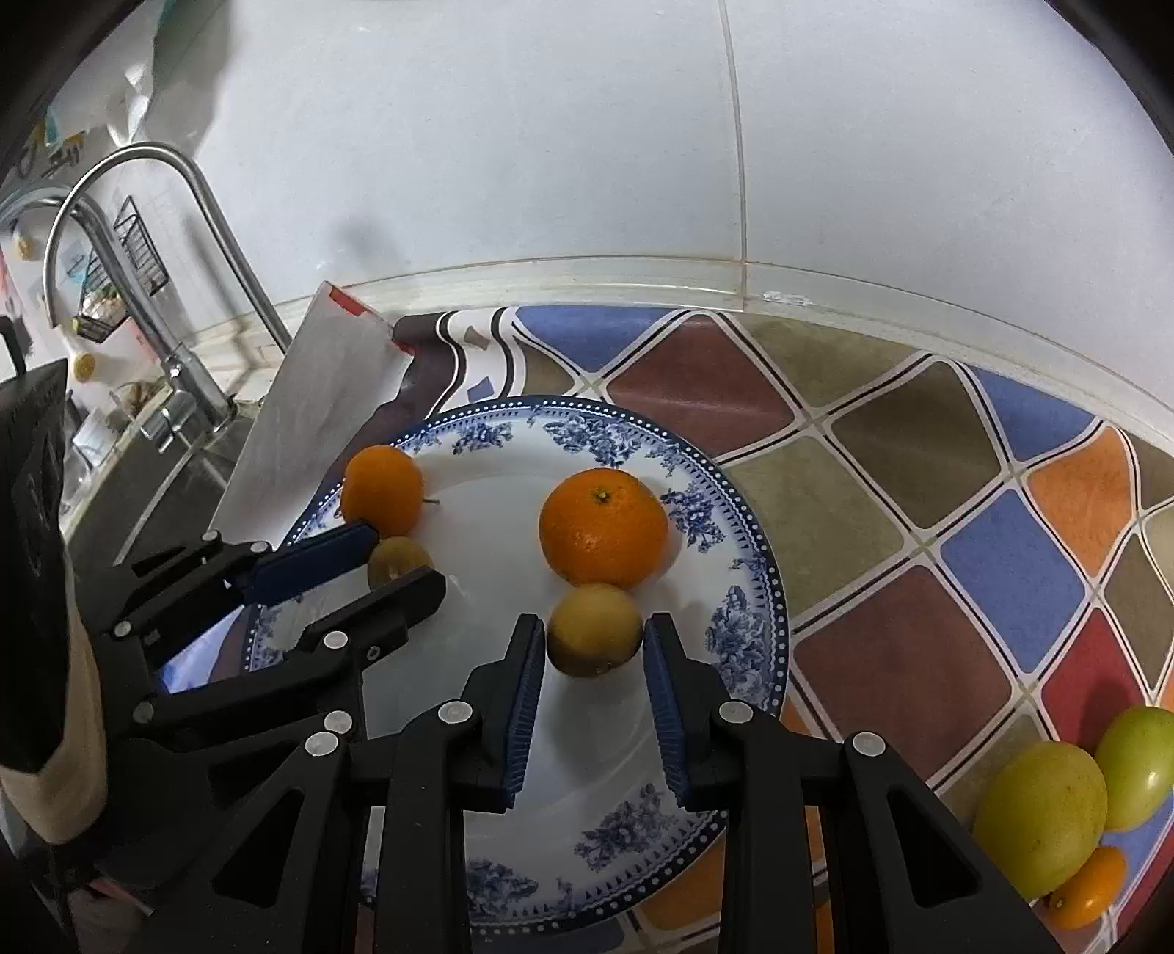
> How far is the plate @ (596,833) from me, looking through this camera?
I'd say 10.2 centimeters.
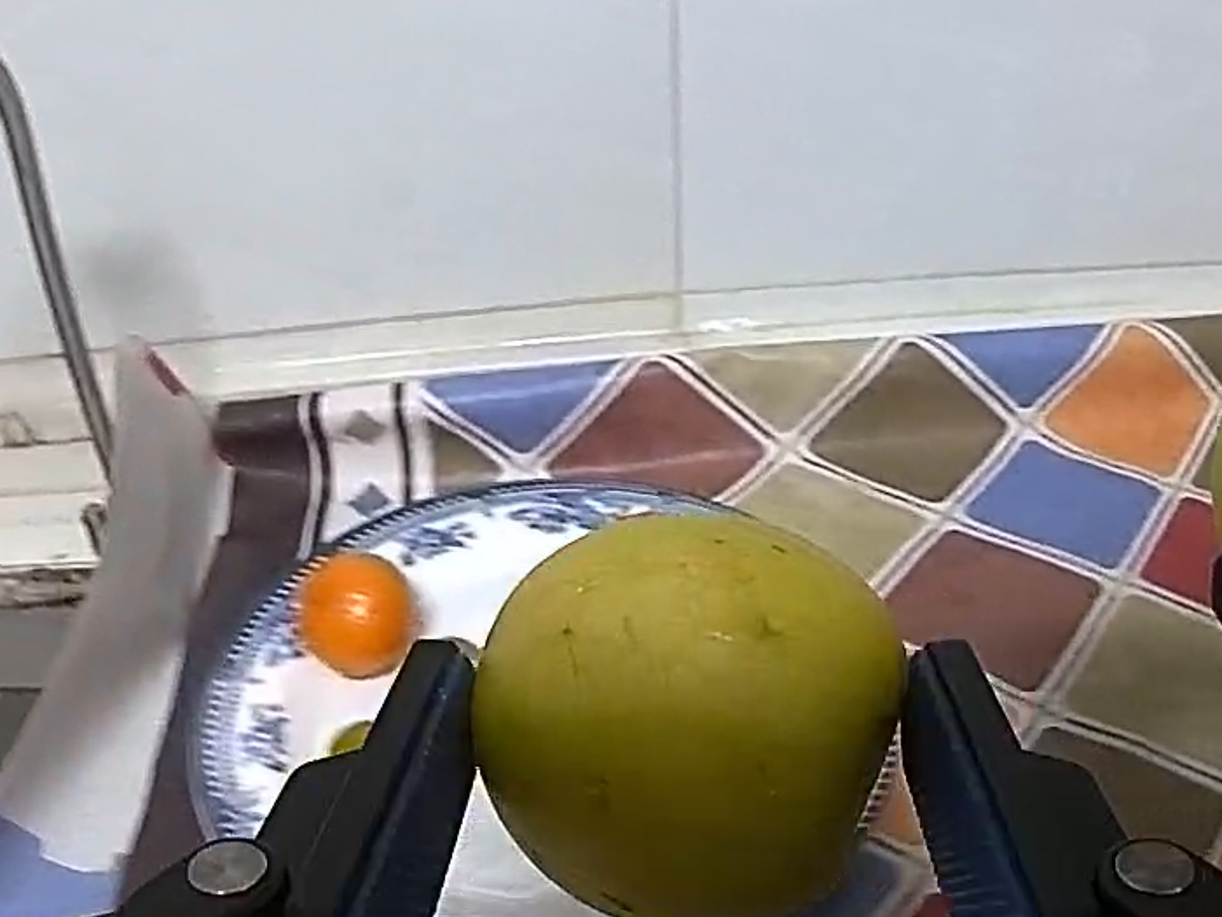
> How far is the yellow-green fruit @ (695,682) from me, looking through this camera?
I'd say 9.5 centimeters.
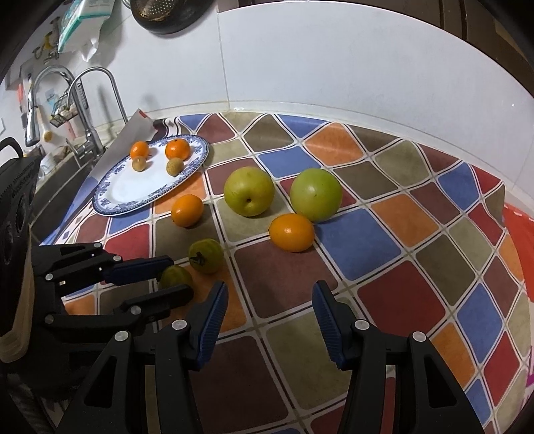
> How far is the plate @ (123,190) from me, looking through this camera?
I'd say 26.5 centimeters.
